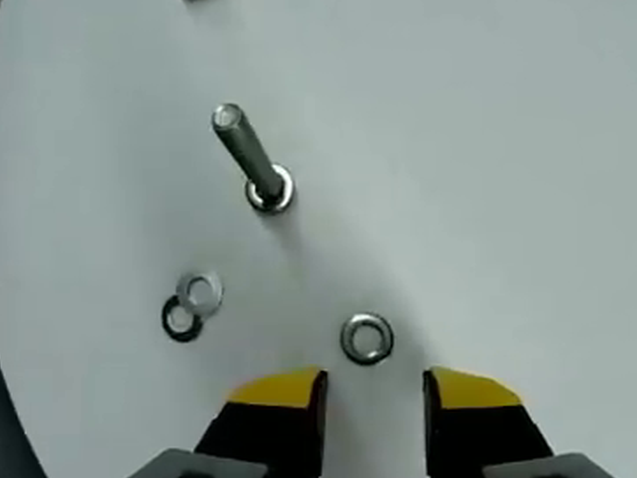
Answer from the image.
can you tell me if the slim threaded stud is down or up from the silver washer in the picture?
up
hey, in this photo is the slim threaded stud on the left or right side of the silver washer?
left
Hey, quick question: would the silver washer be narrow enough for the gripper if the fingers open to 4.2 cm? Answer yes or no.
yes
